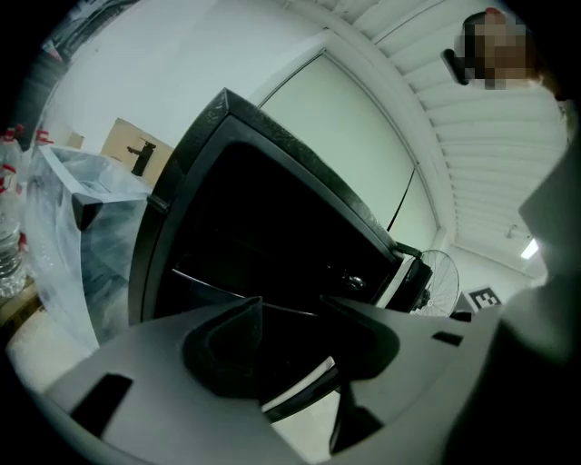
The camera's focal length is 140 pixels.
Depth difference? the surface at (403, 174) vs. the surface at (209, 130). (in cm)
123.2 cm
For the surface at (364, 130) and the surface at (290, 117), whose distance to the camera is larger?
The surface at (364, 130)
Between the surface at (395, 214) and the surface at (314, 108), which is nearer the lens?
The surface at (314, 108)
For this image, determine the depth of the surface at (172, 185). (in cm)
8.3 cm
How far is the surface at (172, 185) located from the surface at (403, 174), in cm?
199.7 cm
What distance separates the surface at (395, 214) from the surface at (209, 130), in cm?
185.9 cm
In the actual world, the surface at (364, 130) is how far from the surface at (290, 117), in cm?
72.3 cm
